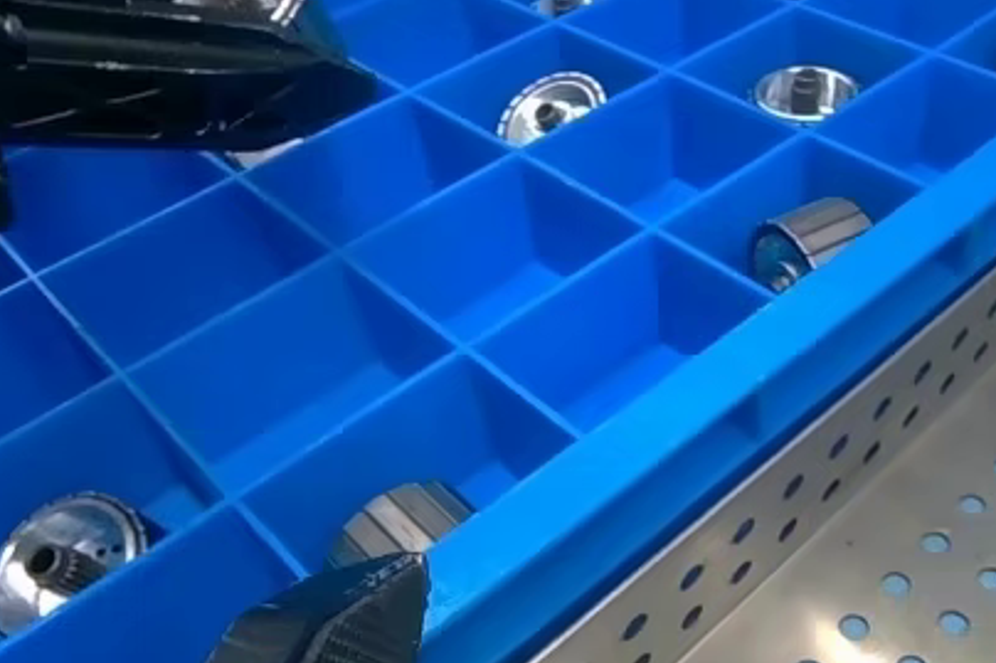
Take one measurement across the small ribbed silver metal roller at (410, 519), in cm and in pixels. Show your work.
Real size ≈ 2.5 cm
Edge pixels: (343, 531), (469, 509)
Size in the image = sqrt((469 - 343)^2 + (531 - 509)^2) = 128 px
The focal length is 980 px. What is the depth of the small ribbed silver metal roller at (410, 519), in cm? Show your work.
Distance = focal length * real size / size in the image = 980 * 2.5 / 128 = 19.1 cm
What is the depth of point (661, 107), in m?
0.30
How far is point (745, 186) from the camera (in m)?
0.26
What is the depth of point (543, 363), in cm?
23.9
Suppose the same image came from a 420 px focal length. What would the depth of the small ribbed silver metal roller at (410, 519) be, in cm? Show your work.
Distance = focal length * real size / size in the image = 420 * 2.5 / 128 = 8.2 cm
